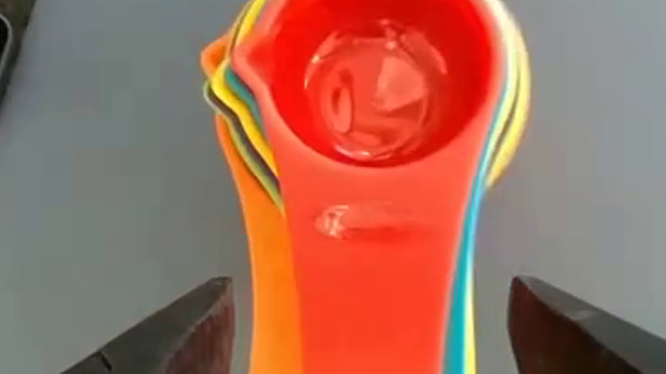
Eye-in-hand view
**How far ahead, along the approach direction, is the red cup near [374, 77] from the gripper fingers?**
7.2 centimetres.

